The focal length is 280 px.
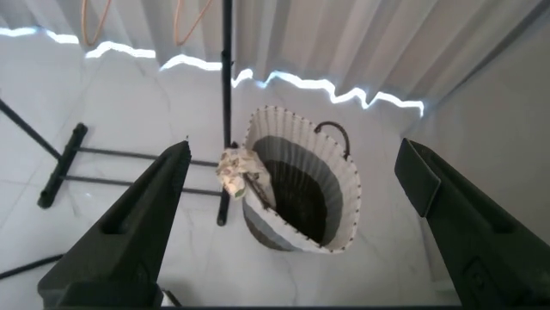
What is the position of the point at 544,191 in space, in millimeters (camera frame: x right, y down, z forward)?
(851, 114, 859)

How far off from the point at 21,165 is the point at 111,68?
63.6 cm

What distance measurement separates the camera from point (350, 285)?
113.5 cm

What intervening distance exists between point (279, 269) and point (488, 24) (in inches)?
56.34

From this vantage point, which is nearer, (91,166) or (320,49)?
(91,166)

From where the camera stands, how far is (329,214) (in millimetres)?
1051

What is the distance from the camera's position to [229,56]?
2.159 feet

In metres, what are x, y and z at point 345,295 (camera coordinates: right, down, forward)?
(0.294, 0.565, 1.112)

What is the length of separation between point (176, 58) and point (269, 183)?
1099 mm

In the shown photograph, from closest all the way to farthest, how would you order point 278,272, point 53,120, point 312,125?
point 312,125 < point 278,272 < point 53,120

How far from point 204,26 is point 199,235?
1.029m

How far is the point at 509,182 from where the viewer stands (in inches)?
38.02

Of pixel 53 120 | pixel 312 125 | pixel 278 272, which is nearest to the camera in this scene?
pixel 312 125

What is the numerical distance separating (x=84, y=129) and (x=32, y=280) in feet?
2.101

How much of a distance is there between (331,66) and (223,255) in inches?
44.28

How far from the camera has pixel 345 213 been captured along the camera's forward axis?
2.957ft

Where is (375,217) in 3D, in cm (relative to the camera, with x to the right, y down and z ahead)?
(47.9, 29.1, 130.0)

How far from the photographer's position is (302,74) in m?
1.616

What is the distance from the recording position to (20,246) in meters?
1.031

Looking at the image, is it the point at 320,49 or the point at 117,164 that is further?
the point at 320,49

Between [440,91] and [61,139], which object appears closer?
[61,139]

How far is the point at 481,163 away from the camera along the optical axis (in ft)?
3.550

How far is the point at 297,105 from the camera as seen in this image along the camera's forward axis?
156.8 centimetres
